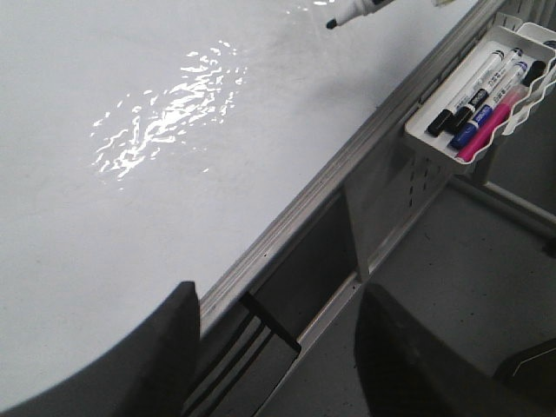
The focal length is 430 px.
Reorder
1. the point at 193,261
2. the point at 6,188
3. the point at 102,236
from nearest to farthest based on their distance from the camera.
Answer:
the point at 6,188, the point at 102,236, the point at 193,261

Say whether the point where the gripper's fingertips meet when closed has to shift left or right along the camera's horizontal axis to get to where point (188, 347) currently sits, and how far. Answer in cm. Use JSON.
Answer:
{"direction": "left", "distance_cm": 2.1}

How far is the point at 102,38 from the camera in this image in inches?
9.77

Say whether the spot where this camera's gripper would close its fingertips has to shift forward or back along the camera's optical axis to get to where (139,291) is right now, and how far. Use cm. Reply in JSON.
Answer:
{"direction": "forward", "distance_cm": 15.2}

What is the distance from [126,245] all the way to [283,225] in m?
0.111

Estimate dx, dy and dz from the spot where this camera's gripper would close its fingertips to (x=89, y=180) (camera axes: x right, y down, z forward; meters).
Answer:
(-0.109, -0.039, 0.135)

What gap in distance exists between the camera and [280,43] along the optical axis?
0.998 feet

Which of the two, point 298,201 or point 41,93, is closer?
point 41,93

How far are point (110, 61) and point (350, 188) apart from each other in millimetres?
282

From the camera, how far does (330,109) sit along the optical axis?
1.072 ft

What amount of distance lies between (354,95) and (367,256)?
0.382 metres

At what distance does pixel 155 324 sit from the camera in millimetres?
87

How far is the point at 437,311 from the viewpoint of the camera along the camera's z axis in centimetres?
108.9

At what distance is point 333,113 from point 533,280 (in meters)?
0.998

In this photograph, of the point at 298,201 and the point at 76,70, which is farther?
the point at 298,201

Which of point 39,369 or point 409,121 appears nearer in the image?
point 39,369

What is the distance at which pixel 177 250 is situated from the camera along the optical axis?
279 millimetres

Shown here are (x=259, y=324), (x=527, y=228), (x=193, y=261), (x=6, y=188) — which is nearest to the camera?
(x=6, y=188)

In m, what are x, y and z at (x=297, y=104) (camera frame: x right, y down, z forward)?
(0.014, -0.064, 0.315)

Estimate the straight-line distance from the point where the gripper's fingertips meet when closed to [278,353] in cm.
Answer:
48.3

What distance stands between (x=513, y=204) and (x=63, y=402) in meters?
1.248

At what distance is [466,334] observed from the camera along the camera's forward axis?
1047 mm

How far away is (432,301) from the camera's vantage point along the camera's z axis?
1.105 meters

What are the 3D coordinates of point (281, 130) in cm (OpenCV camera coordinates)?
(0.2, -4.4, 31.1)

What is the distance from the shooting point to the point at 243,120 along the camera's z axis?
29.8cm

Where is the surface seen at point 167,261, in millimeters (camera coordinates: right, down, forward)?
(-72, 46, 276)
